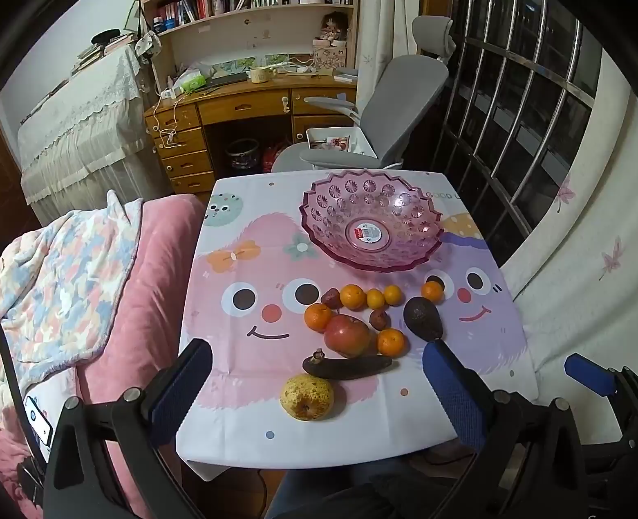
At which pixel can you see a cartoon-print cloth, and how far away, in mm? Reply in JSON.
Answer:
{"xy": [251, 332], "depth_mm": 396}

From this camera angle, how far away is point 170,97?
42.35 inches

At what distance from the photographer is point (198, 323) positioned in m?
0.40

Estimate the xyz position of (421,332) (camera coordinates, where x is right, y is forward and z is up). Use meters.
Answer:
(0.164, 0.368, -0.116)

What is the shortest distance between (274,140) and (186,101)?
73.9 cm

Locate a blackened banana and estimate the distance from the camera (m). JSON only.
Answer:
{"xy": [349, 366], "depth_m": 0.342}

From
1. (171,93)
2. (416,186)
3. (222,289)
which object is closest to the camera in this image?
(222,289)

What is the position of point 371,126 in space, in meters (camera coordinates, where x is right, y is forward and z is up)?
(0.214, 0.912, 0.543)

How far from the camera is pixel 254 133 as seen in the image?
5.229ft

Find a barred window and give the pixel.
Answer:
[520,116]

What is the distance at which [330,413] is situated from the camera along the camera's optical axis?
322 millimetres

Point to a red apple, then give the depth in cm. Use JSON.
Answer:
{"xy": [348, 335], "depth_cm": 33.7}

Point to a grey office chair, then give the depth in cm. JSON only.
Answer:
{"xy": [402, 103], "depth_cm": 68.8}

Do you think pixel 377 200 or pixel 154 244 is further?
pixel 154 244

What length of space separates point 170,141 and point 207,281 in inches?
47.05

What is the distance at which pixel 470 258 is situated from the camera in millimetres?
491

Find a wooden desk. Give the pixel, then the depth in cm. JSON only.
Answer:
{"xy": [242, 107], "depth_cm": 109.3}

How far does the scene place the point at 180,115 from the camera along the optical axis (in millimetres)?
1045

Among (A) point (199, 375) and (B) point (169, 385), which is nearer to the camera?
(B) point (169, 385)

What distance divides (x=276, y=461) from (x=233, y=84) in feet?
5.08

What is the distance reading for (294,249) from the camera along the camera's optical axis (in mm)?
499

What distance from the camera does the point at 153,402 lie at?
60 millimetres

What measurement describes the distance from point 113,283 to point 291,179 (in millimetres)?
620
